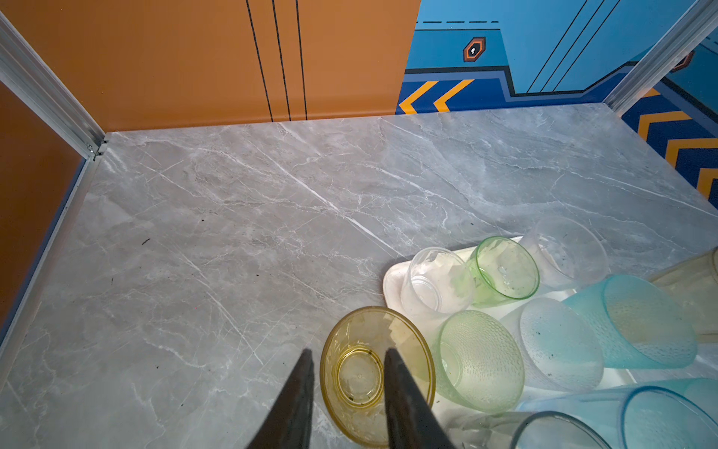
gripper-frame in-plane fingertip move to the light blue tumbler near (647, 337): 11 inches to the right, 4 inches down
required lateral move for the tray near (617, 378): right
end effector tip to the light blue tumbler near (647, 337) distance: 12 inches
